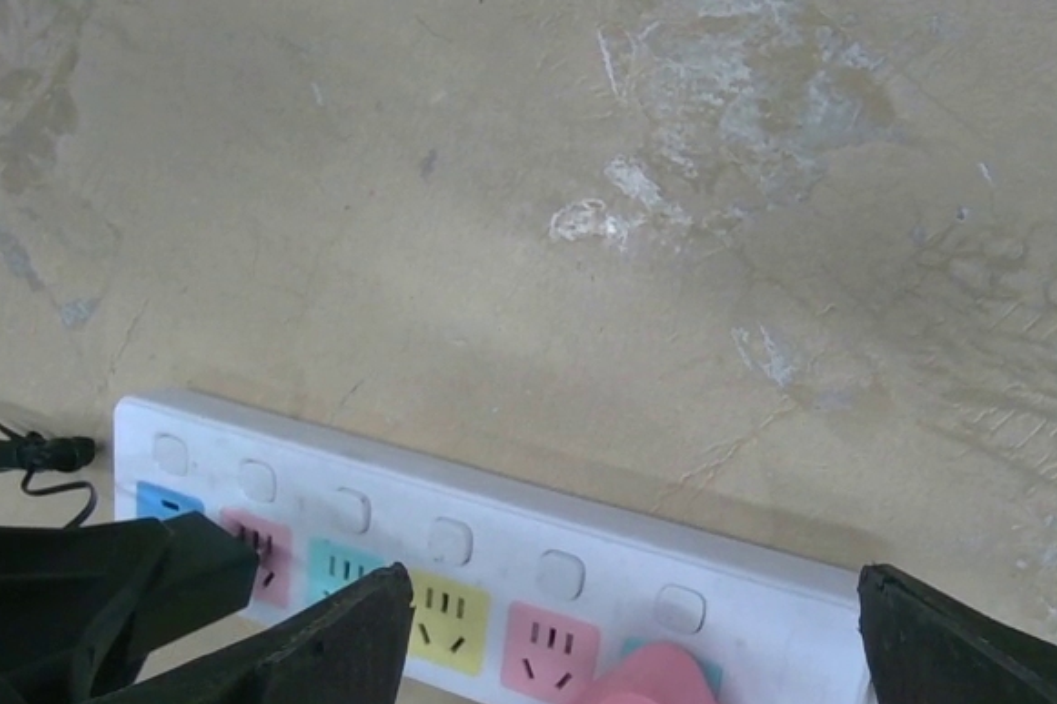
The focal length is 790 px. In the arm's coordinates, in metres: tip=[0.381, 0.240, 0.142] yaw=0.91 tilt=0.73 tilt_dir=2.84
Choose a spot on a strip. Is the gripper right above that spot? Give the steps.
Strip: pixel (624, 563)
Spot straight below the gripper: (751, 473)
Error right in the picture ~ -0.035 m
Error up in the picture ~ -0.026 m
Picture right, in the arm's axes = (cos(yaw), sin(yaw)) = (cos(0.91), sin(0.91)) = (0.614, 0.790)
Picture up, in the arm's axes = (-sin(yaw), cos(yaw)) = (-0.790, 0.614)
Move = error right * picture right + error up * picture up = -0.035 * (0.614, 0.790) + (-0.026) * (-0.790, 0.614) = (-0.001, -0.044) m
Target = tip + move = (0.381, 0.240) + (-0.001, -0.044) = (0.380, 0.196) m
Length of the move = sqrt((-0.001)**2 + (-0.044)**2) = 0.044 m
Lined up (within 0.02 m)? 0.044 >= 0.02, so no
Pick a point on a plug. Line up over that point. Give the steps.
Plug: pixel (204, 552)
Spot straight below the gripper: (751, 473)
Error right in the picture ~ -0.176 m
Error up in the picture ~ -0.026 m
Picture right, in the arm's axes = (cos(yaw), sin(yaw)) = (cos(0.91), sin(0.91)) = (0.614, 0.790)
Picture up, in the arm's axes = (-sin(yaw), cos(yaw)) = (-0.790, 0.614)
Move = error right * picture right + error up * picture up = -0.176 * (0.614, 0.790) + (-0.026) * (-0.790, 0.614) = (-0.088, -0.155) m
Target = tip + move = (0.381, 0.240) + (-0.088, -0.155) = (0.293, 0.085) m
Length of the move = sqrt((-0.088)**2 + (-0.155)**2) = 0.178 m
Lined up to begin with (within 0.02 m)? 0.178 >= 0.02, so no
